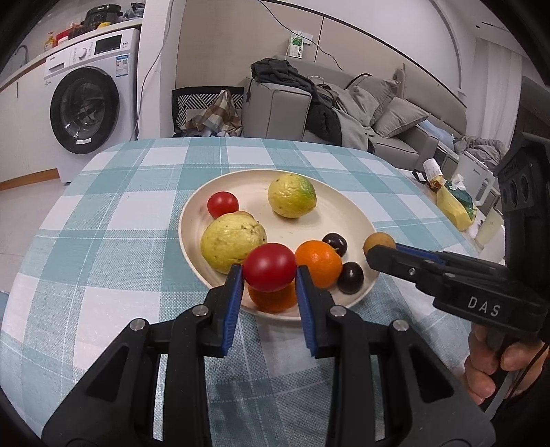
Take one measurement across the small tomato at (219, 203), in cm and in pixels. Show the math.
Physical span ≈ 3.0 cm
Edge pixels: (207, 208), (236, 198)
Span in pixels = √((236 − 207)² + (208 − 198)²) = 31 px
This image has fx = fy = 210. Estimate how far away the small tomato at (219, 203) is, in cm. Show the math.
Depth = focal length × physical span ÷ span in pixels = 210 × 3.0 ÷ 31 = 20.3 cm
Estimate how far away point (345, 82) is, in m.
1.450
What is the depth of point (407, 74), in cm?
146.2
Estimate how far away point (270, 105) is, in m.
0.830
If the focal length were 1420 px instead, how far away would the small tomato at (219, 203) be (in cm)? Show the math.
Depth = focal length × physical span ÷ span in pixels = 1420 × 3.0 ÷ 31 = 137.4 cm
